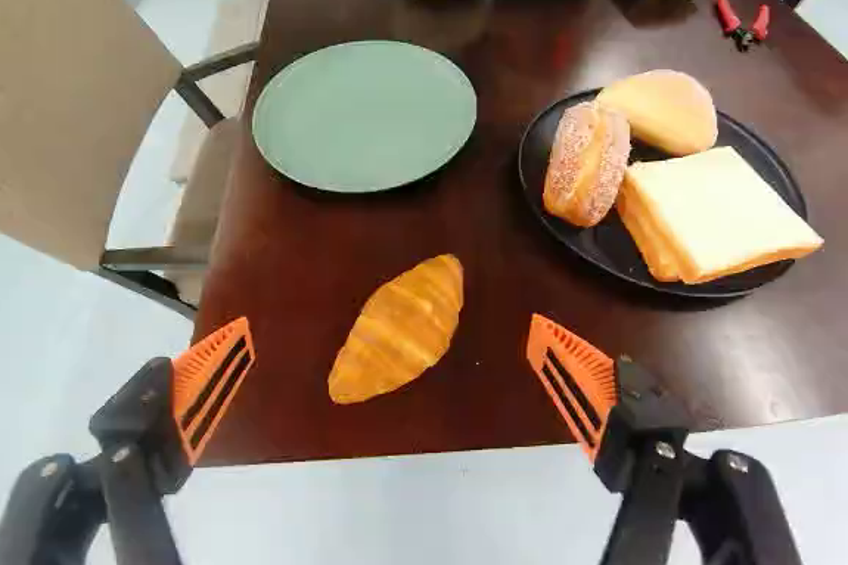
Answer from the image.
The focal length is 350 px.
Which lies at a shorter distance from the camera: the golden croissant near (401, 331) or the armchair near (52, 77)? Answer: golden croissant
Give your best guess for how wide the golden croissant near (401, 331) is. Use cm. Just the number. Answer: 6.7
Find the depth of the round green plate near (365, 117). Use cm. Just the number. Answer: 41.3
